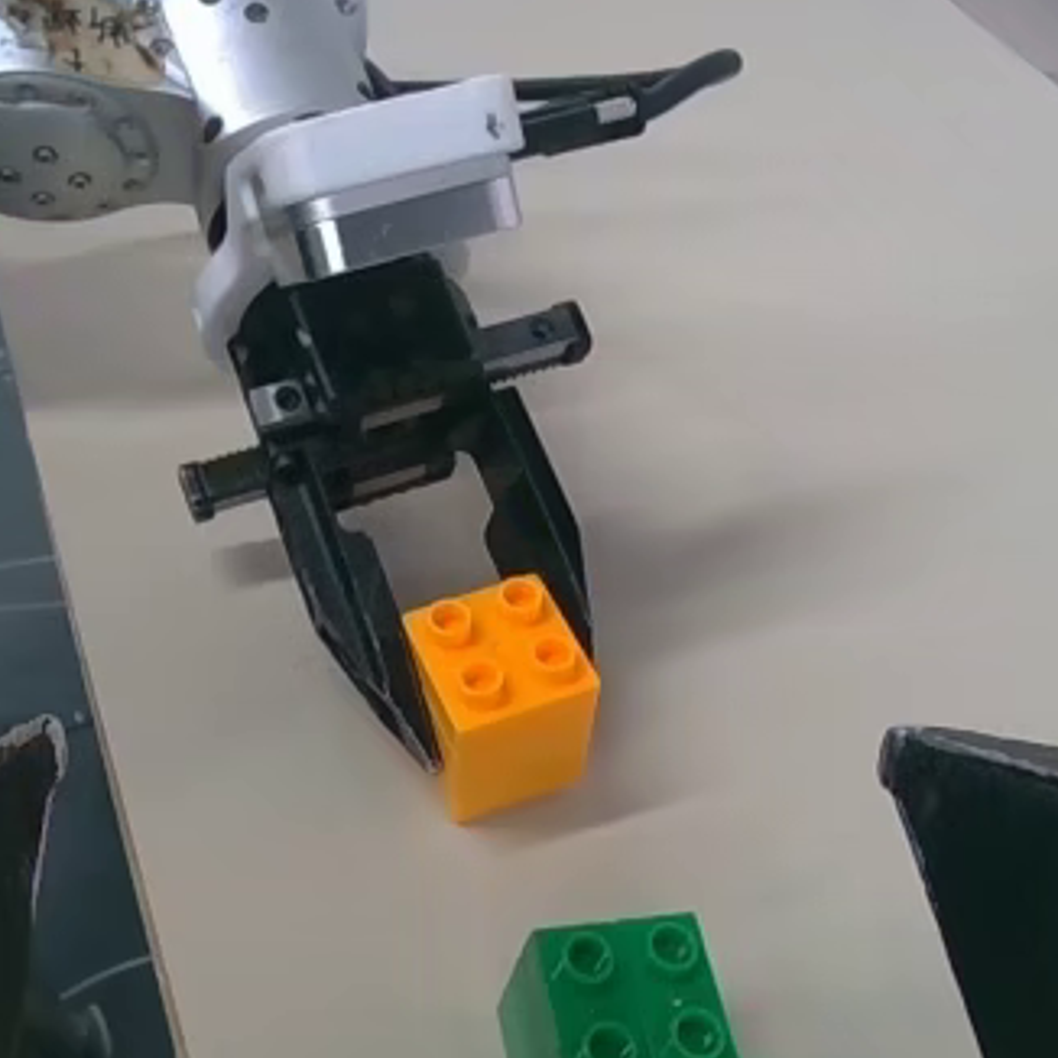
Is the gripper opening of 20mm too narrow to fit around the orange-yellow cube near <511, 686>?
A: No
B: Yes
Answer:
B
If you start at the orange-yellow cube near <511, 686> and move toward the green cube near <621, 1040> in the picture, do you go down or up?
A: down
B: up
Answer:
A
